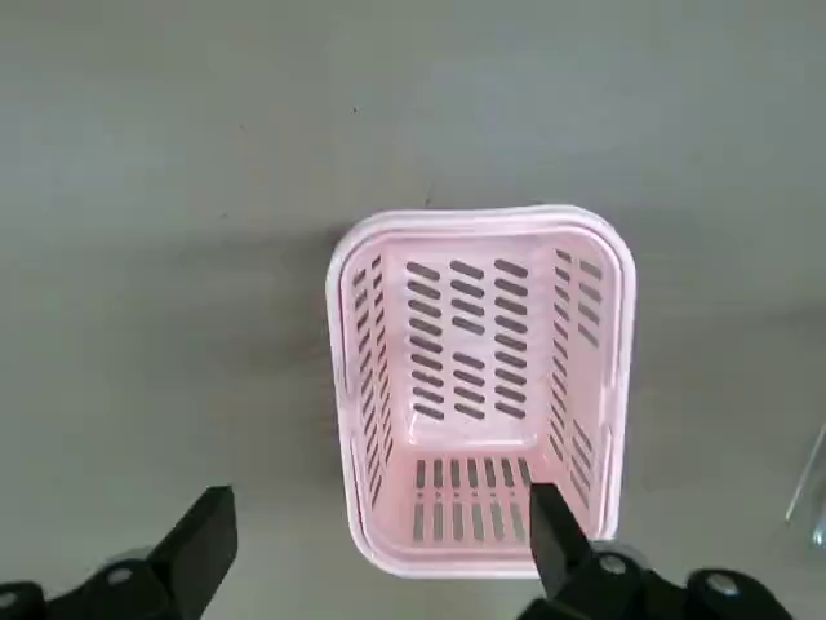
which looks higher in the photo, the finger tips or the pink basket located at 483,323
The pink basket located at 483,323.

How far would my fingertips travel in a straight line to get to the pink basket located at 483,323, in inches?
13.3 inches.

